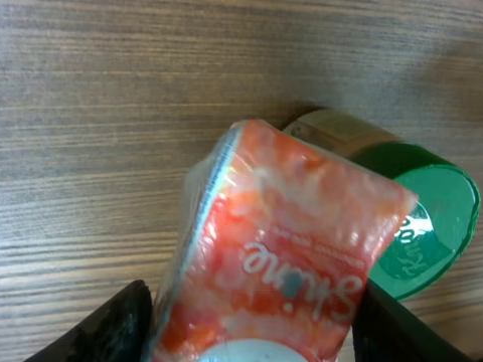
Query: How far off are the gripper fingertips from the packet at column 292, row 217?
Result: Looks like 3.5 centimetres.
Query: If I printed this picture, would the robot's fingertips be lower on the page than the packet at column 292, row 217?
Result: Yes.
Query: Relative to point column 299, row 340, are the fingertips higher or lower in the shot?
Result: The fingertips are higher in the shot.
